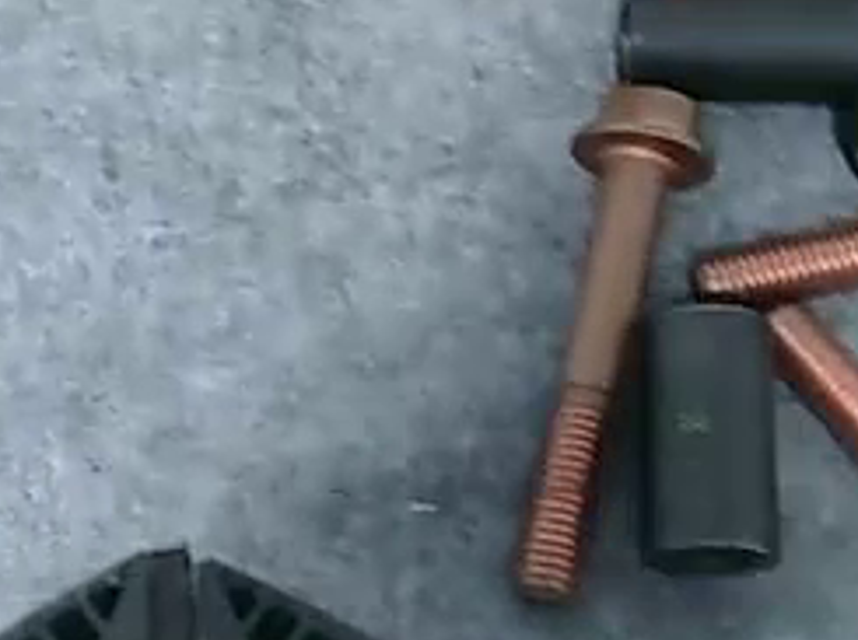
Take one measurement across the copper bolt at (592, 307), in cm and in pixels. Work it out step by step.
Real size ≈ 6.5 cm
Opposite edges: (521, 528), (664, 89)
Size in the image = sqrt((664 - 521)^2 + (528 - 89)^2) = 462 px
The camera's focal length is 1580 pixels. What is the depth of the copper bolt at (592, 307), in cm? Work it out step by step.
Depth = focal length * real size / size in the image = 1580 * 6.5 / 462 = 22.2 cm
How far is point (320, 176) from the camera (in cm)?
24.1
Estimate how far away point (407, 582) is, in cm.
22.0
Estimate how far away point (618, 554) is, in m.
0.220
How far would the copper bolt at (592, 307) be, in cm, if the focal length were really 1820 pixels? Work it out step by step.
Depth = focal length * real size / size in the image = 1820 * 6.5 / 462 = 25.6 cm
